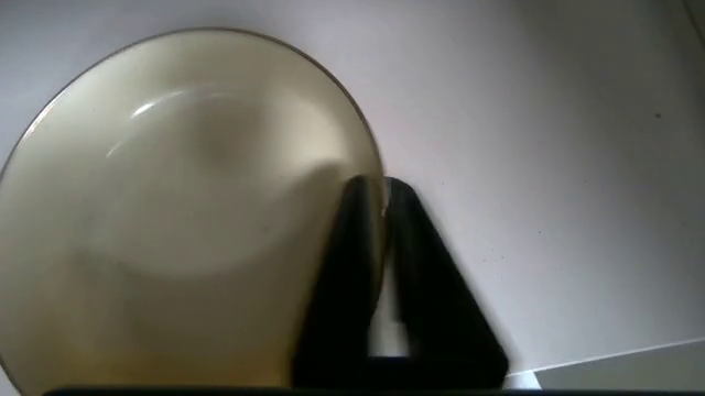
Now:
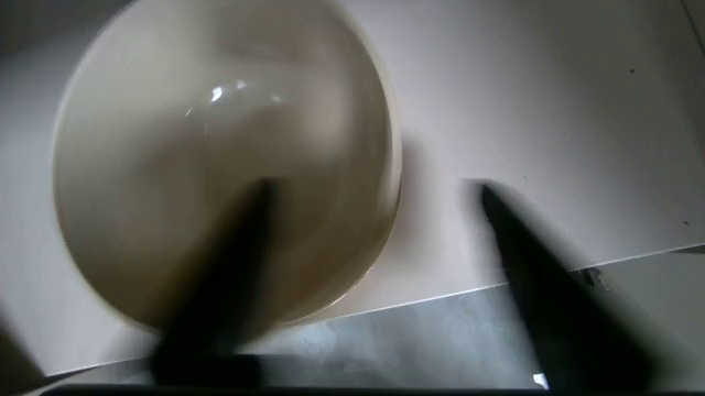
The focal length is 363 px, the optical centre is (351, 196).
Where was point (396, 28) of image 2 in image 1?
[379, 36]
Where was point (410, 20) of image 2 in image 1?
[396, 30]
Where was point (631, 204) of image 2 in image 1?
[652, 268]
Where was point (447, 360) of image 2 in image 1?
out of view
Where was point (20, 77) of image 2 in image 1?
out of view
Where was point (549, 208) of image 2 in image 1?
[558, 269]
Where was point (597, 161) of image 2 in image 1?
[611, 214]
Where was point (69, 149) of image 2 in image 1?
out of view
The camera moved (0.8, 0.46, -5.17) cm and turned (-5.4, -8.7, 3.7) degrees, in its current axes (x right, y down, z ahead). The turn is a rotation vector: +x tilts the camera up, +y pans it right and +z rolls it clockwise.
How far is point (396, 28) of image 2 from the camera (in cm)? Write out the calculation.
Same point in image 1: (379, 36)
Lens distortion: small
Corrected for the turn = (379, 36) rotated by (5.4, 8.7, -3.7) degrees = (426, -14)
Shift in y = -14 - 28 = -42 px
Pixels from centre = -14 - 196 = -210 px
Depth = (focal length · move down - pixels from centre · move ahead) / shift = (363 · 0.46 - (-210) · (-5.17)) / (-42) = (166.98 - 1085.7) / (-42) = -918.72 / (-42) = 21.9 cm
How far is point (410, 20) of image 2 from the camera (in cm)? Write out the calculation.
Same point in image 1: (396, 30)
Lens distortion: small
Corrected for the turn = (396, 30) rotated by (5.4, 8.7, -3.7) degrees = (444, -24)
Shift in y = -24 - 20 = -44 px
Pixels from centre = -24 - 196 = -220 px
Depth = (focal length · move down - pixels from centre · move ahead) / shift = (363 · 0.46 - (-220) · (-5.17)) / (-44) = (166.98 - 1137.4) / (-44) = -970.42 / (-44) = 22.1 cm
